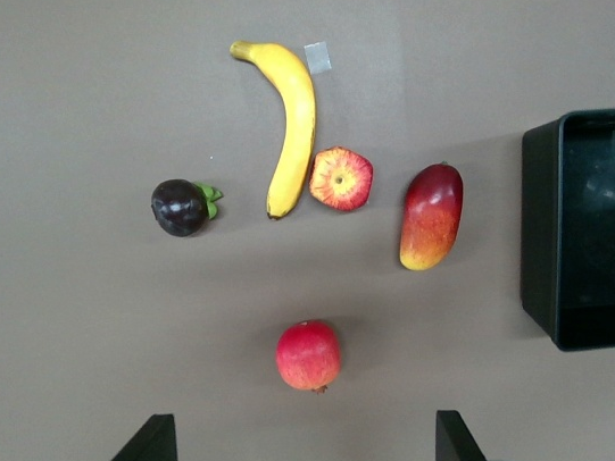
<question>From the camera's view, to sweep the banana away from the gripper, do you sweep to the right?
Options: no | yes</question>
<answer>no</answer>
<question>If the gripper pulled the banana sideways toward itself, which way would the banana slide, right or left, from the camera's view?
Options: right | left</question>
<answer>right</answer>
